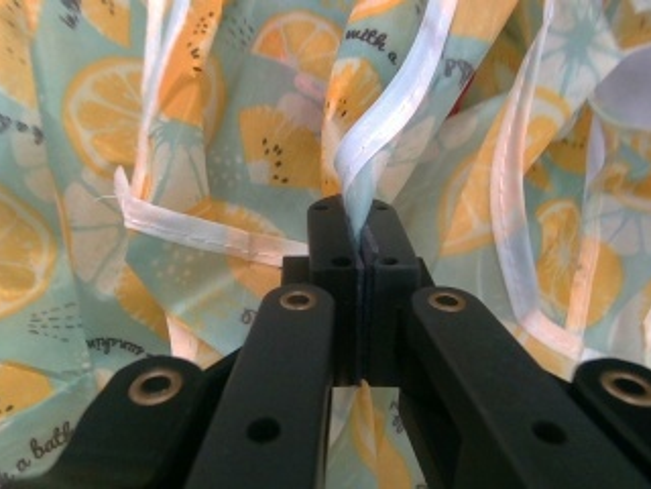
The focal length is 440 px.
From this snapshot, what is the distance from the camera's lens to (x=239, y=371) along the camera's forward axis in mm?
60

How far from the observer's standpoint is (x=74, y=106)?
148 mm

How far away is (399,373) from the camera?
0.279ft

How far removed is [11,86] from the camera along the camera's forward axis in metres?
0.14

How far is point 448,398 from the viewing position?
6.1cm

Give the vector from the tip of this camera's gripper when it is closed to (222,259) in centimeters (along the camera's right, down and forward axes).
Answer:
(-3.8, 0.2, 1.6)

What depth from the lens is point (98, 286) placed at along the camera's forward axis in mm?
146

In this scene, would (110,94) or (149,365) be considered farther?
(110,94)

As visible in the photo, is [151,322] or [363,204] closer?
[363,204]

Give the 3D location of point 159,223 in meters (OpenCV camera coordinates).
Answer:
(-0.047, -0.006, 0.124)

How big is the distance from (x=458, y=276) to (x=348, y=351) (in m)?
0.07

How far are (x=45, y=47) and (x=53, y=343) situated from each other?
0.324ft

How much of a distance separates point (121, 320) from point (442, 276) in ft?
0.34

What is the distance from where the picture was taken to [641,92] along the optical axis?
10.14 inches

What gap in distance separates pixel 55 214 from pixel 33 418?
67mm

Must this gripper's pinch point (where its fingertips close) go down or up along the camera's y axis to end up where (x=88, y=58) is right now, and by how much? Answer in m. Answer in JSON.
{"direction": "up", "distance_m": 0.067}

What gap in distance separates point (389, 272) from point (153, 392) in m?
0.04

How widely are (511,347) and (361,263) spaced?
3.3 cm

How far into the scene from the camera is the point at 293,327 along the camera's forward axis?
0.229 ft

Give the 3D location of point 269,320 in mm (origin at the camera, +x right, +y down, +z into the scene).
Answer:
(-9, 12, 71)

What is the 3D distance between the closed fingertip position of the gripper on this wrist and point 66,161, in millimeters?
108

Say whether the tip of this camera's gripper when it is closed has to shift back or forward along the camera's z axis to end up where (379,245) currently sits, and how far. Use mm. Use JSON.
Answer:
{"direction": "back", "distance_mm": 21}

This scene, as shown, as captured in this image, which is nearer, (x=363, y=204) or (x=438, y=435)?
(x=438, y=435)

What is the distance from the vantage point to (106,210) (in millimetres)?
153

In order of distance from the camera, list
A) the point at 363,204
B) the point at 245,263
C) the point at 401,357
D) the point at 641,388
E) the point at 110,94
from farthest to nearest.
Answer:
the point at 110,94
the point at 245,263
the point at 363,204
the point at 401,357
the point at 641,388

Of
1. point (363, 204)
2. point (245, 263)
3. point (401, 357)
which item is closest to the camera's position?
point (401, 357)

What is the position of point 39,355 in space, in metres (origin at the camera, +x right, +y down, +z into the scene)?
(-0.089, 0.034, 0.134)
